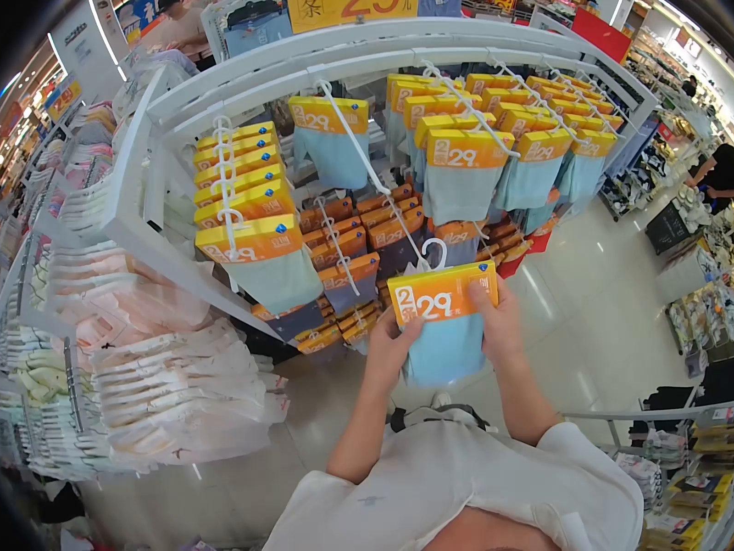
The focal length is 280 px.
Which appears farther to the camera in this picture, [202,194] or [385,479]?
[202,194]

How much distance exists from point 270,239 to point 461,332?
0.273 meters

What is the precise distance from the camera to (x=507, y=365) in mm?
325

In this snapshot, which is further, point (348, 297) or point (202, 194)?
point (348, 297)

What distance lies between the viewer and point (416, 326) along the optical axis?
352 mm

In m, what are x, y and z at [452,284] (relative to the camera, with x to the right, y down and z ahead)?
(0.104, 0.011, 0.335)

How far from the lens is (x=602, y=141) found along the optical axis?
1.349ft

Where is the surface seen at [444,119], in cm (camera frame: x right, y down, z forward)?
(11.6, -24.4, 37.8)

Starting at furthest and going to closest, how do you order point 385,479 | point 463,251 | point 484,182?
point 463,251
point 484,182
point 385,479

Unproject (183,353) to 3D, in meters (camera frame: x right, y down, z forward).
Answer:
(-0.417, 0.169, 0.519)

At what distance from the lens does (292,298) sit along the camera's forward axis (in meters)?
0.455

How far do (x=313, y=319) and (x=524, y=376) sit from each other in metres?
0.513

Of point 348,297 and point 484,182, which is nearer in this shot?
point 484,182

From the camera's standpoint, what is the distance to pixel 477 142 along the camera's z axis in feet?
1.219

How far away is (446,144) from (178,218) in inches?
27.50

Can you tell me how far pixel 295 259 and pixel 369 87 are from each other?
422 millimetres

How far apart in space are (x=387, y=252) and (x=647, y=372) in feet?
9.240

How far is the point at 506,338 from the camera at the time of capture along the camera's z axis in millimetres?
316

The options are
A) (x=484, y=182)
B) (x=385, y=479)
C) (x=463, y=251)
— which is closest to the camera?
(x=385, y=479)

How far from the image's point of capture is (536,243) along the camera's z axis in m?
0.995

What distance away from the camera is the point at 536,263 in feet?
5.681

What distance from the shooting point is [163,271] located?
0.309 metres

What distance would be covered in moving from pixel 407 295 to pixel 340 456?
0.277m
